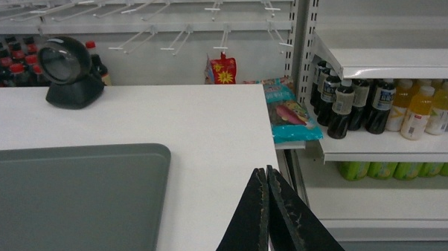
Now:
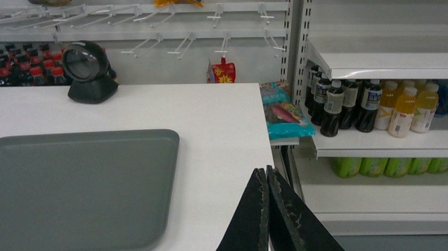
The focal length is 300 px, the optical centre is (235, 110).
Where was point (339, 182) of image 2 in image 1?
[346, 185]
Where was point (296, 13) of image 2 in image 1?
[302, 4]
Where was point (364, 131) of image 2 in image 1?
[374, 133]
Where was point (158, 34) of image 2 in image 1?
[152, 26]
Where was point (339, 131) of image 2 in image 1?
[348, 132]
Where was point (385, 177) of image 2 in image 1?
[395, 180]
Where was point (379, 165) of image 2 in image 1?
[389, 168]
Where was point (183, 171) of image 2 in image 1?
[174, 197]
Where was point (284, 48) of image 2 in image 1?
[289, 42]
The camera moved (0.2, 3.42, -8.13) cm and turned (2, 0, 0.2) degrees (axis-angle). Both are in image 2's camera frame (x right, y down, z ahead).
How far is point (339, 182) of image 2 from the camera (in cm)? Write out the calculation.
Same point in image 1: (346, 185)
Lens distortion: small
With the camera's turn undone = (346, 185) rotated by (-2, 0, -0.2) degrees = (347, 196)
Parallax in y = 196 - 182 = 14 px
Pixels from centre = 196 - 110 = 86 px
Depth = (focal length × move down - pixels from centre × move ahead) / parallax = (300 × 3.42 - 86 × (-8.13)) / 14 = (1026 - (-699.18)) / 14 = 1725.18 / 14 = 123.2 cm
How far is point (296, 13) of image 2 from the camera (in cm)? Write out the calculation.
Same point in image 1: (302, 4)
Lens distortion: small
With the camera's turn undone = (302, 4) rotated by (-2, 0, -0.2) degrees = (301, 15)
Parallax in x = 301 - 296 = 5 px, too small to triangulate
Depth by eye ≈ 112.0 cm
